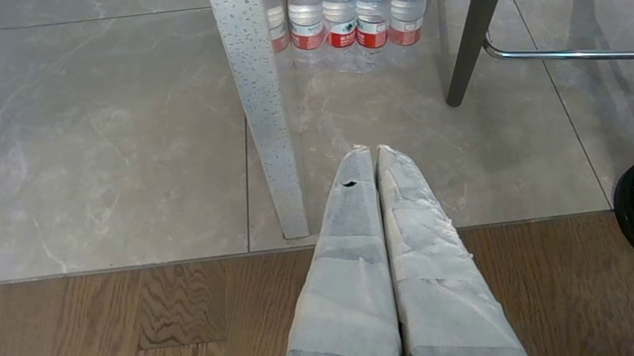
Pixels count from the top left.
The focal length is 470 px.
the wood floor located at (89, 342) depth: 70 cm
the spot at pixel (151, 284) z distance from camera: 74 cm
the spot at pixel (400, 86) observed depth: 92 cm
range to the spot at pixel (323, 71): 96 cm
